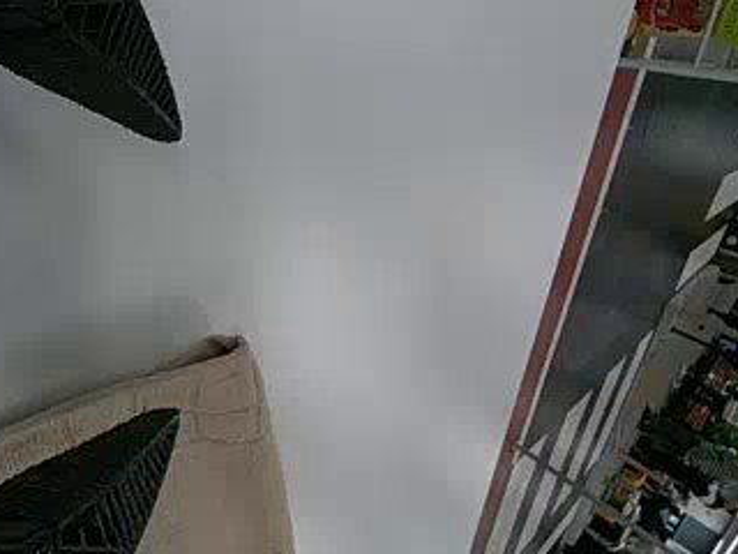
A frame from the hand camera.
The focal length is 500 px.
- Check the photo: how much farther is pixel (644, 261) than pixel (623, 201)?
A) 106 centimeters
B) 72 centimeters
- A
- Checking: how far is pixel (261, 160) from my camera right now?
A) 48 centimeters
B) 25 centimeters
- B
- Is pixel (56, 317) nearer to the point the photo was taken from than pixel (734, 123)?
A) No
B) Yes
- B
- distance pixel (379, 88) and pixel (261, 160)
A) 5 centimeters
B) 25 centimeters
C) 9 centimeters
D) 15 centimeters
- C
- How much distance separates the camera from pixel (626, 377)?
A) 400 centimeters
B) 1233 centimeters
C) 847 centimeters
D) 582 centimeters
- D
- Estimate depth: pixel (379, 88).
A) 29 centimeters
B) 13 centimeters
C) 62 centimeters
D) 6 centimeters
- A
